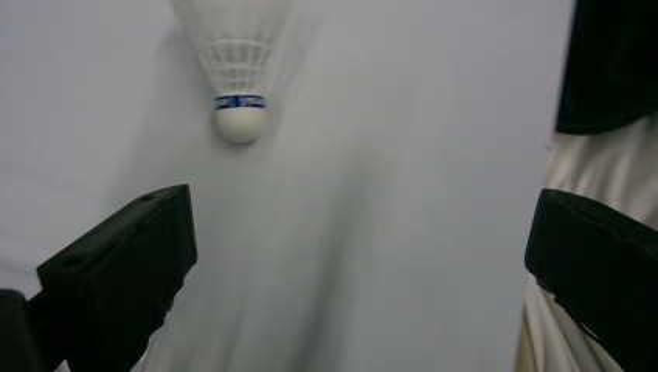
[INFO] the firm rounded cork at <239, 123> camera distance: 17.1 centimeters
[INFO] the point at <356, 188> distance to camera: 19.3 centimeters
[INFO] depth reading for the point at <564, 264>: 7.6 centimeters
[INFO] the point at <396, 222> depth value: 19.3 centimeters
